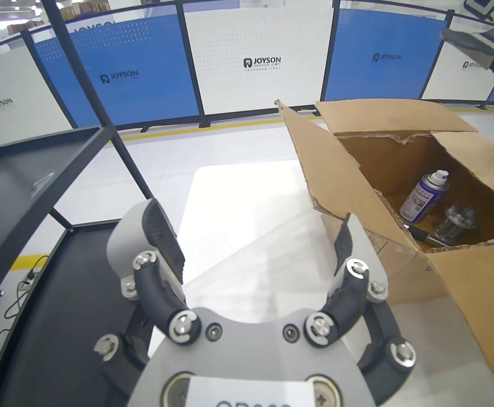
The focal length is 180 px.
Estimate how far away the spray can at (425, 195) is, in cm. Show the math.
Real size ≈ 4.6 cm
Edges: (415, 187), (436, 204)
Apparent size = √((436 − 415)² + (204 − 187)²) = 27 px
Depth = focal length × real size / apparent size = 180 × 4.6 / 27 = 30.7 cm
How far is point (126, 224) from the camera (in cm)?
8.3
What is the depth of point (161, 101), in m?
1.94
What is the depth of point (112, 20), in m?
1.42
